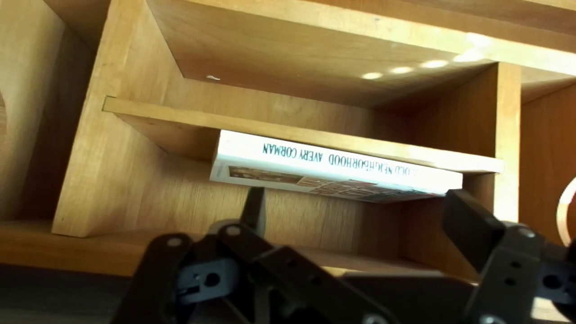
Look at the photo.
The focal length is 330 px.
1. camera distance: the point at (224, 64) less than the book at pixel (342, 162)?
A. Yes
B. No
B. No
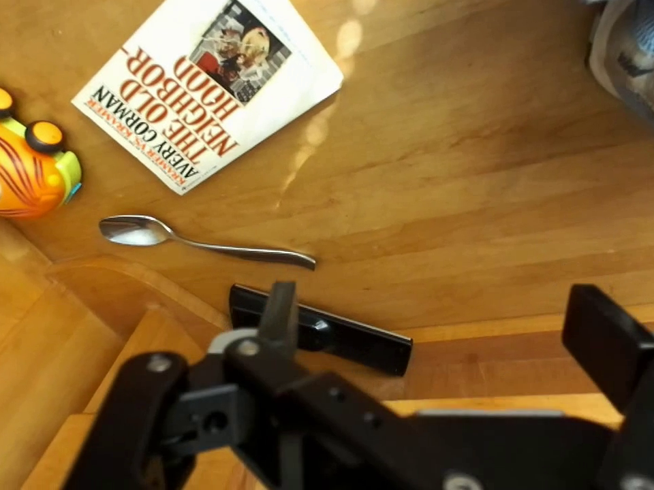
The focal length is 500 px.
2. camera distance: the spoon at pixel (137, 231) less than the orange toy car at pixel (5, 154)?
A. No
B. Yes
A. No
